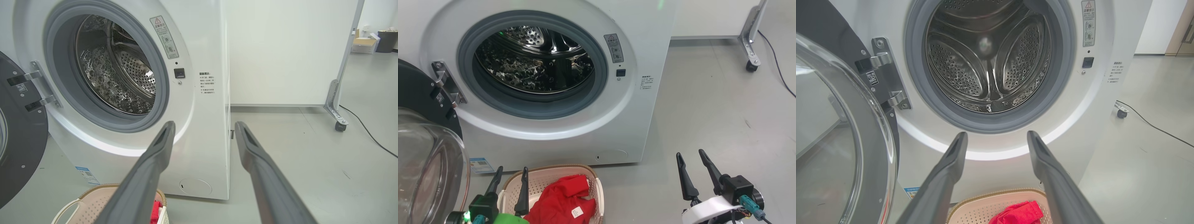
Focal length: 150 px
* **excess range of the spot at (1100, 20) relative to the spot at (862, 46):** 58 mm.
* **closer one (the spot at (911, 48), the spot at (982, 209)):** The spot at (911, 48).
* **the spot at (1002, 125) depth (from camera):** 362 mm.
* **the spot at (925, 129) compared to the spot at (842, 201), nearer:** The spot at (842, 201).
